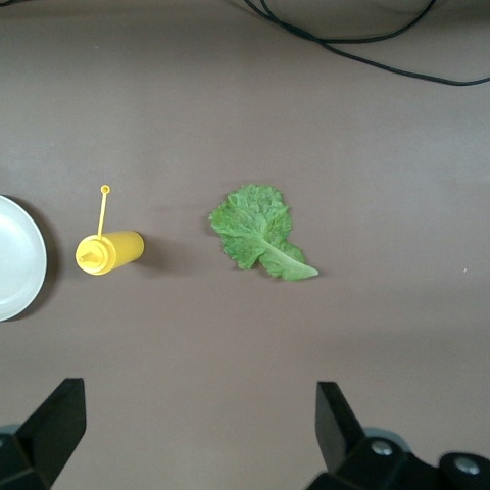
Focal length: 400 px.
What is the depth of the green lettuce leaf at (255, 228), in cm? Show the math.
Physical span: about 14.1 cm
Endpoints: (237, 190), (278, 277)
Span in pixels = sqrt((278 - 237)^2 + (277 - 190)^2) = 96 px
Depth = focal length * physical span / span in pixels = 400 * 14.1 / 96 = 58.8 cm
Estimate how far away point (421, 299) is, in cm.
59.7
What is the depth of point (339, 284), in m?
0.599
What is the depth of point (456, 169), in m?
0.580
